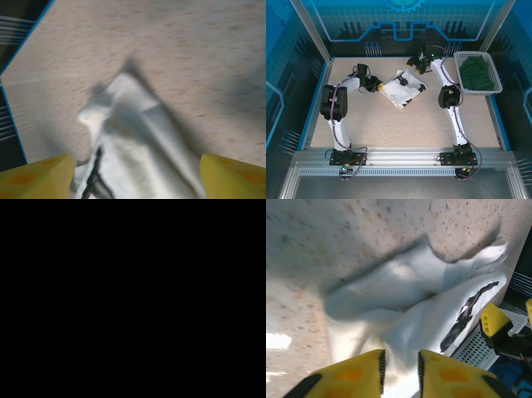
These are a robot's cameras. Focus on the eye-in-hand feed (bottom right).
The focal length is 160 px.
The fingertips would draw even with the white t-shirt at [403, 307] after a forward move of 7 centimeters.
